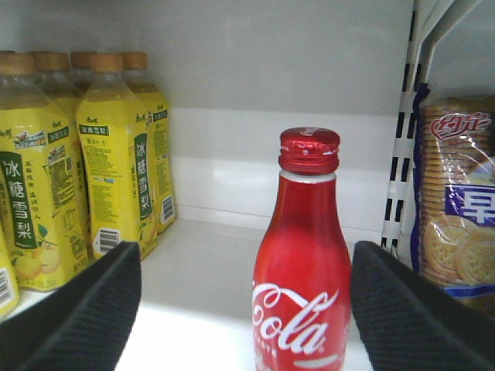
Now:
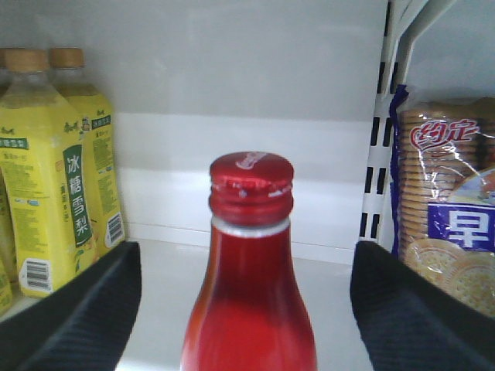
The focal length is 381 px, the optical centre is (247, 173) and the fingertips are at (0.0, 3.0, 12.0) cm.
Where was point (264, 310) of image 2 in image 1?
[316, 235]
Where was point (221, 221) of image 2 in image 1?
[287, 172]
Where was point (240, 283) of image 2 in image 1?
[300, 215]
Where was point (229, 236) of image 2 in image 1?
[293, 182]
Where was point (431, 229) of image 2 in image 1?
[448, 207]
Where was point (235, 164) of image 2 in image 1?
[299, 133]
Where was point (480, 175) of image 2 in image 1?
[492, 160]
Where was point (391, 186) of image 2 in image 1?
[414, 172]
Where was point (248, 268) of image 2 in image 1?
[306, 204]
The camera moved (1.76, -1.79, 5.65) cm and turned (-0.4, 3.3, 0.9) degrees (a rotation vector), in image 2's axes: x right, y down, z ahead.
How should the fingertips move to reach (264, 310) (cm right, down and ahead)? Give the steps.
In image 1: (316, 235)
Lens distortion: small
With the camera's turn undone = (316, 235) rotated by (0.4, -3.3, -0.9) degrees = (294, 231)
Shift in y = 231 - 310 = -79 px
Pixels from centre = 231 - 173 = 58 px
Depth = (focal length · move down - pixels from centre · move ahead) / shift = (381 · (-1.79) - 58 · 5.65) / (-79) = (-681.99 - 327.7) / (-79) = -1009.69 / (-79) = 12.8 cm
Right of the camera = (x - centre x) · depth / focal length = (264 - 247) · 12.8 / 381 = 0.6 cm
Down from the camera = (y - centre y) · depth / focal length = (310 - 173) · 12.8 / 381 = 4.6 cm
Offset = (right, down, depth) - fingertips = (0.6, 4.6, 12.8) - (0.0, 3.0, 12.0) = (0.6, 1.6, 0.8) cm
Would closing now pinch that exact spot? maybe
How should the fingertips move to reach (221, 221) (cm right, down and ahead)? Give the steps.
In image 1: (287, 172)
Lens distortion: small
With the camera's turn undone = (287, 172) rotated by (0.4, -3.3, -0.9) degrees = (265, 169)
Shift in y = 169 - 221 = -52 px
Pixels from centre = 169 - 173 = -4 px
Depth = (focal length · move down - pixels from centre · move ahead) / shift = (381 · (-1.79) - (-4) · 5.65) / (-52) = (-681.99 - (-22.6)) / (-52) = -659.39 / (-52) = 12.7 cm
Right of the camera = (x - centre x) · depth / focal length = (221 - 247) · 12.7 / 381 = -0.9 cm
Down from the camera = (y - centre y) · depth / focal length = (221 - 173) · 12.7 / 381 = 1.6 cm
Offset = (right, down, depth) - fingertips = (-0.9, 1.6, 12.7) - (0.0, 3.0, 12.0) = (-0.9, -1.4, 0.7) cm
Would closing now pinch that exact spot? maybe
